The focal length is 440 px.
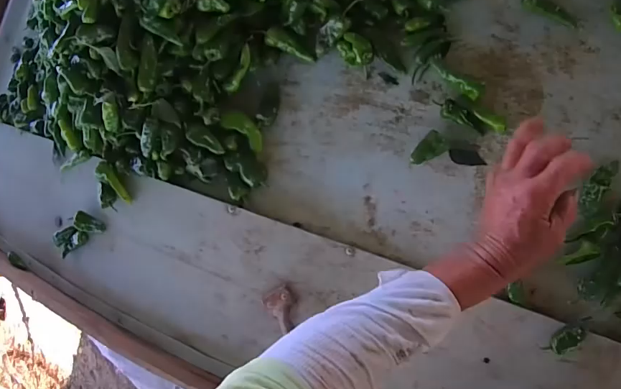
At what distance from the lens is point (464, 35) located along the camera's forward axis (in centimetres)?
45.3

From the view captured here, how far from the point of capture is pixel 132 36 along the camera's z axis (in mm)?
465

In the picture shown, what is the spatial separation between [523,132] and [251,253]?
12.48 inches

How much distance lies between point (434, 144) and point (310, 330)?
22.8cm

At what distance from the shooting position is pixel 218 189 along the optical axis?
1.693 ft

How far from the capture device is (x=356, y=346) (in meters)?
0.307

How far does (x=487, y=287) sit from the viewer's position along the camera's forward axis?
33.2cm

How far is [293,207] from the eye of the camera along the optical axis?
511 millimetres

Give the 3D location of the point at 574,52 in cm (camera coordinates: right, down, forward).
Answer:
(28.4, -17.1, 41.1)

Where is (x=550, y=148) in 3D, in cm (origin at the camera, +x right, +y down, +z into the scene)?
(20.4, -4.6, 34.0)

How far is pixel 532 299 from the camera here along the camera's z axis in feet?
1.374

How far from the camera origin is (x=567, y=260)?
40.3 centimetres

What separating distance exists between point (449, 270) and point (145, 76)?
39.6 cm

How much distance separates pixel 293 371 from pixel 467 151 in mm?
293

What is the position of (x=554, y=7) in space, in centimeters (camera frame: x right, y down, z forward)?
(26.1, -22.3, 41.0)

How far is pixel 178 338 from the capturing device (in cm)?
54.1

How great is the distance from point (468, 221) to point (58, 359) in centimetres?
254.0

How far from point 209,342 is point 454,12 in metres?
0.494
